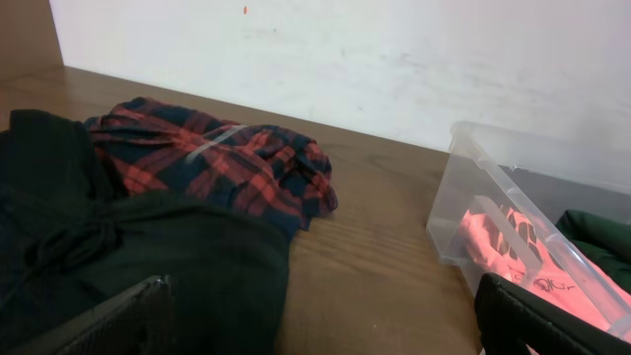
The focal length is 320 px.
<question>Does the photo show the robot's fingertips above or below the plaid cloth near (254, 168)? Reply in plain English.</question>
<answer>The robot's fingertips appear below the plaid cloth near (254, 168) in the photo.</answer>
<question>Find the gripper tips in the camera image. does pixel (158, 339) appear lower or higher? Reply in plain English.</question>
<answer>Pixel (158, 339) is lower in the camera image.</answer>
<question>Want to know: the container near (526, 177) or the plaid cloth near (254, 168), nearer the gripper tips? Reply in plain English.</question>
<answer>Should be the plaid cloth.</answer>
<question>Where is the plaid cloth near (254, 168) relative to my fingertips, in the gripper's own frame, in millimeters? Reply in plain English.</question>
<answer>The hand-frame displacement from the fingertips to the plaid cloth near (254, 168) is 62 mm left, 59 mm down and 218 mm forward.</answer>
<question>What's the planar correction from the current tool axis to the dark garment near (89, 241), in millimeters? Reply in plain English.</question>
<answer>It's 151 mm left and 58 mm down in the gripper's frame.</answer>
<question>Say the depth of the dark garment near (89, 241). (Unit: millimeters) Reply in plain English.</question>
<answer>210 mm, roughly.</answer>
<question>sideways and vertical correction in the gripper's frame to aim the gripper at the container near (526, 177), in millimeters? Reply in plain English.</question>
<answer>The in-plane displacement from the gripper axis to the container near (526, 177) amounts to 252 mm right and 95 mm down.</answer>
